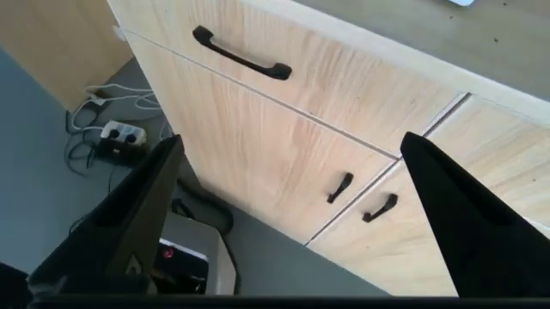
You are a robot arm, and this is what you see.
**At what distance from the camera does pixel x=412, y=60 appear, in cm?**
25.7 cm.

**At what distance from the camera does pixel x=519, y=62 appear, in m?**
0.243 m.

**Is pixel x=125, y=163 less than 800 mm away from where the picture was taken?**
No.

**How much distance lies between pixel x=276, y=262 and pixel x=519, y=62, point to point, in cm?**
98.4 cm.

